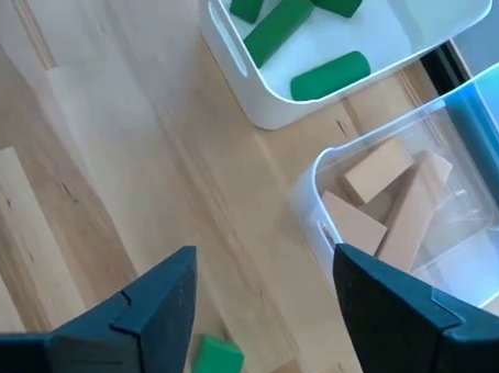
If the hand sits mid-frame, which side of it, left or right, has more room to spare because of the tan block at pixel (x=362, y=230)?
Left.

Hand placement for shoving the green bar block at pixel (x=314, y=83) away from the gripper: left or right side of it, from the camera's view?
Left.

